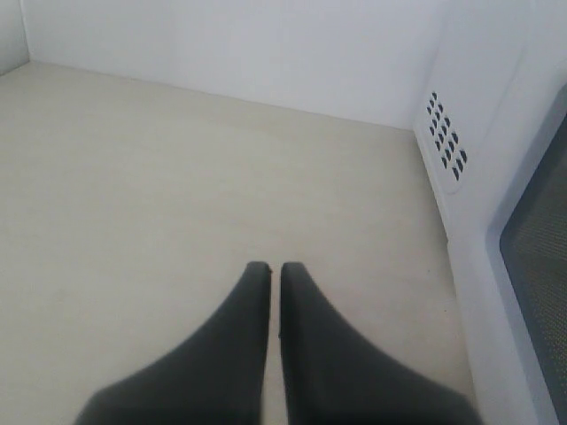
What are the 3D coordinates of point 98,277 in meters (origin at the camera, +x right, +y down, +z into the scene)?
(-0.144, 0.067, 0.346)

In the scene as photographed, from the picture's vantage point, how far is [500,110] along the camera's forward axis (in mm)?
362

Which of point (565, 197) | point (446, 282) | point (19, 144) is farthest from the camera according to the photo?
point (19, 144)

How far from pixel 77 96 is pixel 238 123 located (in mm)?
224

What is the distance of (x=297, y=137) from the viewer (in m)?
0.595

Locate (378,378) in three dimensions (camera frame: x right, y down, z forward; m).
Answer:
(0.014, 0.026, 0.063)

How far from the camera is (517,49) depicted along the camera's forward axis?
347mm

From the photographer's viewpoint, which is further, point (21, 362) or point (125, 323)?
point (125, 323)

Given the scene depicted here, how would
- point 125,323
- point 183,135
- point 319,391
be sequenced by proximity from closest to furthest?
point 319,391 → point 125,323 → point 183,135

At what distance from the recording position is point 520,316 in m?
0.298

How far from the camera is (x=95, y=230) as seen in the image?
38.9cm

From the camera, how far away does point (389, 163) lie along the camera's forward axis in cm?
56.9

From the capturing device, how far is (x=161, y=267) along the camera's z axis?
363 mm

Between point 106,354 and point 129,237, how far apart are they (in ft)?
0.388

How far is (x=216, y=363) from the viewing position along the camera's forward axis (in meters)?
0.067

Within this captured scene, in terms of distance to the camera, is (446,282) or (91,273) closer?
(91,273)

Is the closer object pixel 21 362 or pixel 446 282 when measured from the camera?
pixel 21 362

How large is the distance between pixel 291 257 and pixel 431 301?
12.5 centimetres

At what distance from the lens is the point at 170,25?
1.984ft

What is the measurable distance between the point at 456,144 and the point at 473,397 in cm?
24.7

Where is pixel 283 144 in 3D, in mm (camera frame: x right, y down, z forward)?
(3, -63, 573)

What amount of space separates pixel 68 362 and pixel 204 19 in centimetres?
46.4

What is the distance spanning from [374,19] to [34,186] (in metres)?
0.439
